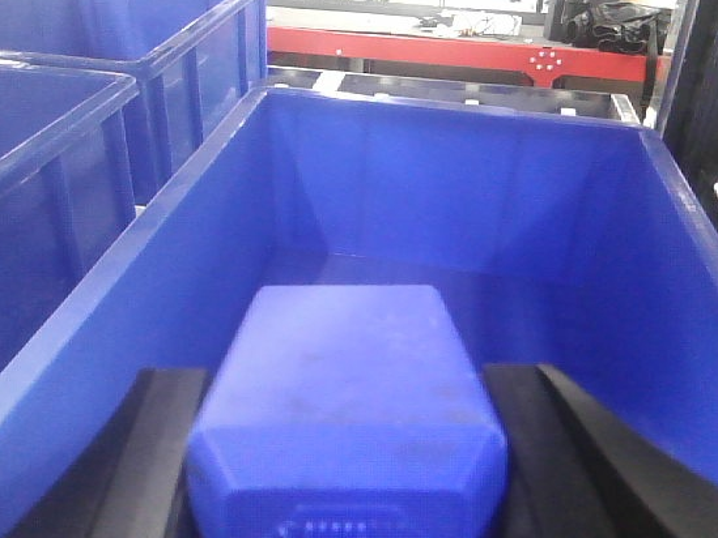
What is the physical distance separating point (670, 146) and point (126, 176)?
664mm

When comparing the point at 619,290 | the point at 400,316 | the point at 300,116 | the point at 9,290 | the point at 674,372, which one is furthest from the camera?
the point at 300,116

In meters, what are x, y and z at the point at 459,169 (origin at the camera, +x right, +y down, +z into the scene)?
(0.092, -0.092, 0.592)

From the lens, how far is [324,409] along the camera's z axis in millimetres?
85

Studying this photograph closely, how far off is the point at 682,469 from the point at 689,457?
34.3cm

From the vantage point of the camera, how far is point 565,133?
22.01 inches

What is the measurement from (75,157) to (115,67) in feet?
0.450

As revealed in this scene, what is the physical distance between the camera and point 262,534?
7.7 centimetres

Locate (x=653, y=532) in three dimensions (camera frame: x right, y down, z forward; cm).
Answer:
(3.0, 2.7, 7.0)

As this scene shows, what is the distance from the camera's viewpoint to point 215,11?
0.795 meters

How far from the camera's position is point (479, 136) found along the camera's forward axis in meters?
0.573

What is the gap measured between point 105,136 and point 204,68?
0.257m

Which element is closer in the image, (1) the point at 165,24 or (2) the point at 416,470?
(2) the point at 416,470

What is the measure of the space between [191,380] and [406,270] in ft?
1.796

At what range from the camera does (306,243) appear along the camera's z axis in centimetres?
66.0

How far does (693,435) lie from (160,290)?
0.322 metres

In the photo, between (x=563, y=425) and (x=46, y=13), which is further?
(x=46, y=13)

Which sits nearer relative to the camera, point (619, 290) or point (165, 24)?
point (619, 290)

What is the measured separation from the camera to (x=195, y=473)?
0.081m

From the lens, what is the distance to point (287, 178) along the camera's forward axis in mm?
622

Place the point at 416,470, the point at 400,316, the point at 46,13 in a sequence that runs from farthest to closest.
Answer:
the point at 46,13 > the point at 400,316 > the point at 416,470

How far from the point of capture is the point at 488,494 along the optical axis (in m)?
0.083

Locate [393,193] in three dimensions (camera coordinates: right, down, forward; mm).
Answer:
(32, -72, 616)
